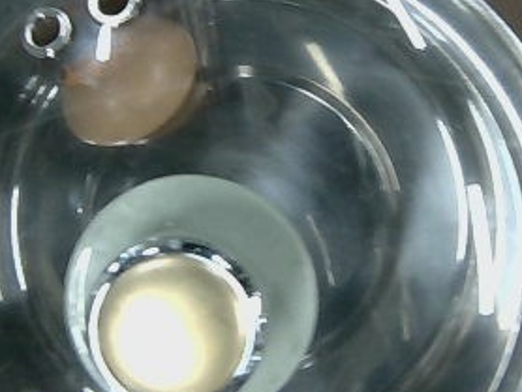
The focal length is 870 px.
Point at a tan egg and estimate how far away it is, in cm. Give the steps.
Location: (119, 100)
Opposite edges: (78, 138), (179, 27)
Span in pixels = sqrt((179 - 78)^2 + (138 - 27)^2) = 150 px
True span: about 5.8 cm
Depth = focal length * true span / span in pixels = 870 * 5.8 / 150 = 33.6 cm
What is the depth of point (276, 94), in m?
0.355
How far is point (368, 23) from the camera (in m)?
0.310
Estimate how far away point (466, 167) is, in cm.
32.4
